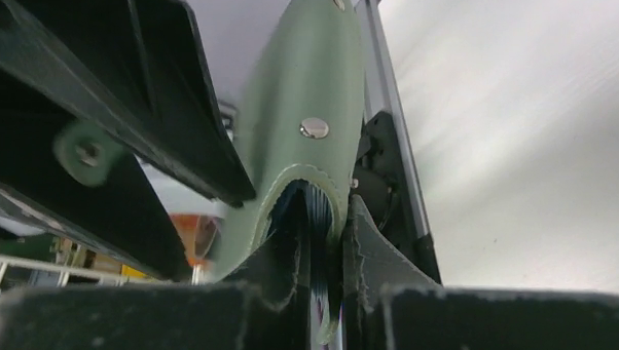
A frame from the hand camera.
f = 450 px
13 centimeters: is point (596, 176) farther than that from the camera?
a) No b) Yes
b) Yes
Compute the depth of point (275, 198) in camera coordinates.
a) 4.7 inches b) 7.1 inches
a) 4.7 inches
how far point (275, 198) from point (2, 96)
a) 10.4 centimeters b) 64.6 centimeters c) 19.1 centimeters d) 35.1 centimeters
a) 10.4 centimeters
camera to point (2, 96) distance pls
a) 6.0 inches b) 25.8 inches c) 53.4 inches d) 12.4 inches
a) 6.0 inches
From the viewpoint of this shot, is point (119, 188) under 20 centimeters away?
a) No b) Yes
b) Yes
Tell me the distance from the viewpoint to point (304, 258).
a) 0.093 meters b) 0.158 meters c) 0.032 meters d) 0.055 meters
a) 0.093 meters
